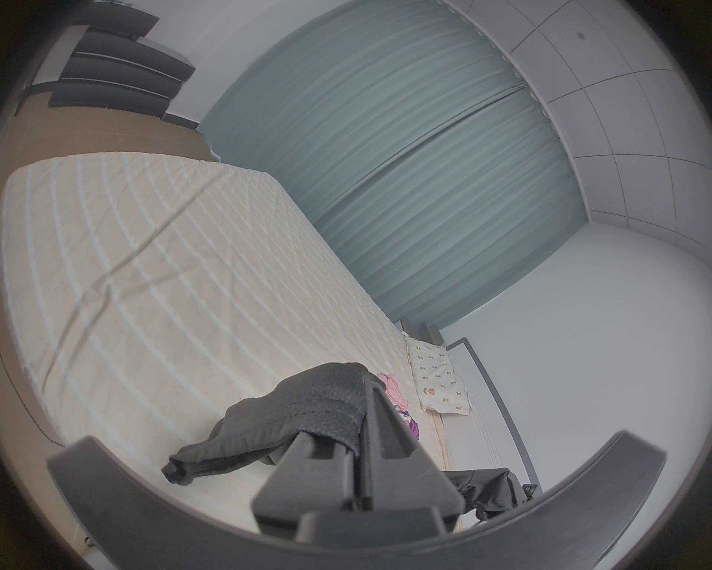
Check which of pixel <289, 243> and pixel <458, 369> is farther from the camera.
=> pixel <458, 369>
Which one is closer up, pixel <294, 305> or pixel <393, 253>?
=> pixel <294, 305>
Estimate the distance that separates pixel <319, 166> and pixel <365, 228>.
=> ~0.7 m
